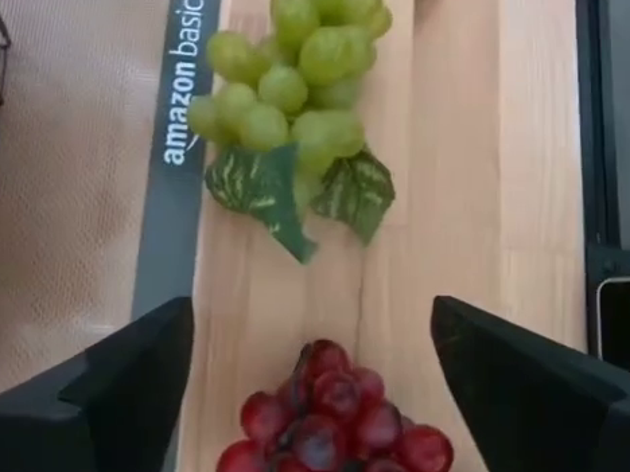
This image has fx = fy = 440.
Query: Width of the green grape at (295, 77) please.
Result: about 0.7 inches
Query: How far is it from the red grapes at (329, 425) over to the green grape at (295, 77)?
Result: about 4.9 inches
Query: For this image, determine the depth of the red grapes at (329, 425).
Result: about 6.0 inches
